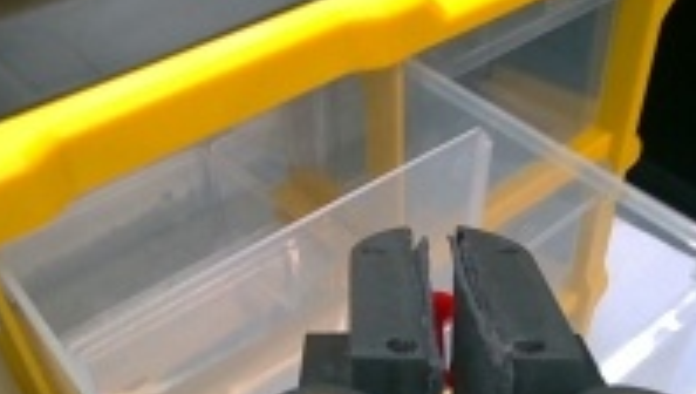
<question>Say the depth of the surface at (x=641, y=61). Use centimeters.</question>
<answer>About 30.3 cm.</answer>
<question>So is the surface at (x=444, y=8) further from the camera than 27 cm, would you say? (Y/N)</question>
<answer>N.</answer>
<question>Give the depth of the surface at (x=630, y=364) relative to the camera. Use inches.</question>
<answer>Approximately 5.2 in.</answer>
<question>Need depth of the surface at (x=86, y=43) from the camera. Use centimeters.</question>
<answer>Estimated at 18.7 cm.</answer>
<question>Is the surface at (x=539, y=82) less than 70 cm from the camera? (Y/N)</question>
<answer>Y.</answer>
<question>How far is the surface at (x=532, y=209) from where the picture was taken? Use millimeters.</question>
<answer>I'd estimate 200 mm.</answer>
